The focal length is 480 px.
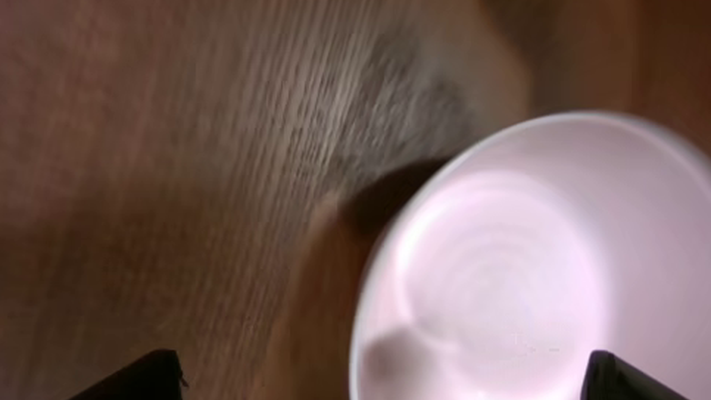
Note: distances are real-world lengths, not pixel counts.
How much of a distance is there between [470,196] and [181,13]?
0.337 ft

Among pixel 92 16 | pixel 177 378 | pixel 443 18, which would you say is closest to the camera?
pixel 177 378

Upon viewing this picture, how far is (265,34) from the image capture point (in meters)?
0.145

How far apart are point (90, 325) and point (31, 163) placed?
0.154 ft

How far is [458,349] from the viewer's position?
0.159 meters

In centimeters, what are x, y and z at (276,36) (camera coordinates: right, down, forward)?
(-2.4, -4.9, 14.6)

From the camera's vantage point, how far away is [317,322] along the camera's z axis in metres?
0.150

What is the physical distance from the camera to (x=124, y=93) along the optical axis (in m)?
0.138

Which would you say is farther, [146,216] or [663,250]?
[663,250]

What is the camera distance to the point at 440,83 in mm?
157

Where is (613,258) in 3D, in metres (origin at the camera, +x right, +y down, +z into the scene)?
(0.093, 0.021, 0.165)

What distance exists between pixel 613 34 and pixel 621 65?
12 millimetres

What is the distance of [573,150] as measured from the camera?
0.509 feet

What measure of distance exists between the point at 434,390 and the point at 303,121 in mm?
98

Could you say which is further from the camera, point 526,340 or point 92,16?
point 526,340

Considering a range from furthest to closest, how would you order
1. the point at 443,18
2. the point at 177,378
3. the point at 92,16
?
the point at 443,18
the point at 92,16
the point at 177,378

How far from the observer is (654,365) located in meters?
0.167

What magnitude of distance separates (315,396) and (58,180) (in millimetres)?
97

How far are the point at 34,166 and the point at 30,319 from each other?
42 mm

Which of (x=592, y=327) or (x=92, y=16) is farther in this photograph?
(x=592, y=327)

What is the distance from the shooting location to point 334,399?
152 mm

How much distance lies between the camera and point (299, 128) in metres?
0.148

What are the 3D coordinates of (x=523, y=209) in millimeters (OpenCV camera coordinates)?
(57, 3, 160)
